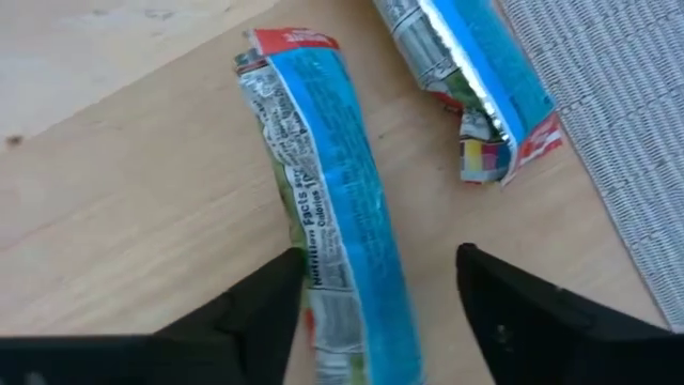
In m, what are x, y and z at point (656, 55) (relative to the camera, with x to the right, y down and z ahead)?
(0.112, -0.050, 0.123)

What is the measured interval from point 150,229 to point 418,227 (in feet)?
0.300

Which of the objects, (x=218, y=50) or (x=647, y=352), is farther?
(x=218, y=50)

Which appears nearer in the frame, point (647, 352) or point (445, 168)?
point (647, 352)

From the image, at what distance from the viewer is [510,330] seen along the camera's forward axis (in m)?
0.077

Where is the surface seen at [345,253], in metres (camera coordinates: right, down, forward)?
(0.000, 0.015, 0.091)

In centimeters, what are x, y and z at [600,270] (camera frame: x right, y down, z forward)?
(9.4, 2.7, 12.5)

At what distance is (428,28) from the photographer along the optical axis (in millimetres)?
94

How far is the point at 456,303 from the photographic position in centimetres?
12.3

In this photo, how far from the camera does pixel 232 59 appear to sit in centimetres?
11.5

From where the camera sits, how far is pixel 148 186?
11.5cm

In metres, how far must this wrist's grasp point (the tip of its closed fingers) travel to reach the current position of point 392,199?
0.022

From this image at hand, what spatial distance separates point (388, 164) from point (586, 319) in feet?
0.238

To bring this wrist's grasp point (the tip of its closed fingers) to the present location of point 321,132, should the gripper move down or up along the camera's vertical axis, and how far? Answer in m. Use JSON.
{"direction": "up", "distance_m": 0.036}

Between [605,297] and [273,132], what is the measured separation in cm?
13.2

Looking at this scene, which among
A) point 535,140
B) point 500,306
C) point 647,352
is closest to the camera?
point 647,352

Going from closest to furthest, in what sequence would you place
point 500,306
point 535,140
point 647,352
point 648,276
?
1. point 647,352
2. point 500,306
3. point 535,140
4. point 648,276

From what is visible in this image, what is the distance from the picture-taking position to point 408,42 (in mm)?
99

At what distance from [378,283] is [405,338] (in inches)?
0.87

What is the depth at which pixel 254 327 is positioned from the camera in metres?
0.066

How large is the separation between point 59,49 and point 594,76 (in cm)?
18.2

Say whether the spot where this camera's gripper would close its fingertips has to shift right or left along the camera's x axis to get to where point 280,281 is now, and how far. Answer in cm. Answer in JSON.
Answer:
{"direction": "left", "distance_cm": 2.5}

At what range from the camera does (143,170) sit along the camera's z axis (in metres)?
0.115

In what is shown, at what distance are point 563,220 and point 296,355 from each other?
107 mm

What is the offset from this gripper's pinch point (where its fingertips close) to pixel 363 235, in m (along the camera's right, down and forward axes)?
(-0.005, -0.009, -0.018)

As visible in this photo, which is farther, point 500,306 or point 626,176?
point 626,176

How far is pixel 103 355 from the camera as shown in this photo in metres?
0.036
